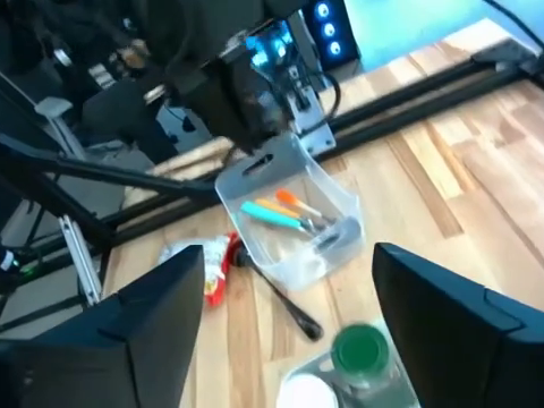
Operator: Are my finger tips less than 8 cm off from the green-lidded jar? Return JSON.
Robot: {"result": false}
